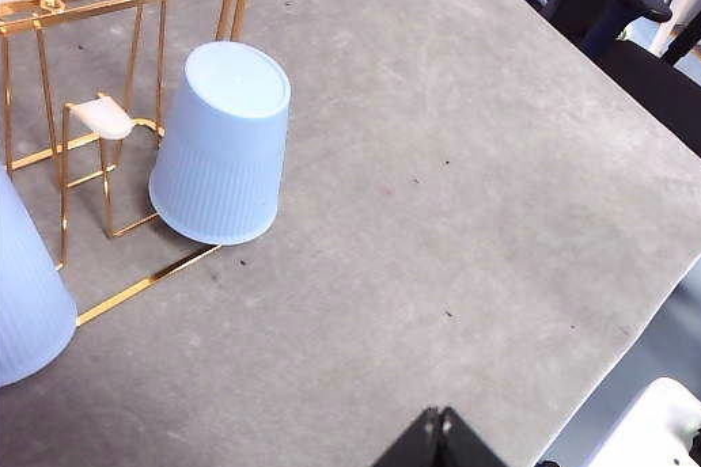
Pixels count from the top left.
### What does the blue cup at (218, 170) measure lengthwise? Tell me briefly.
Estimated 5.1 inches.

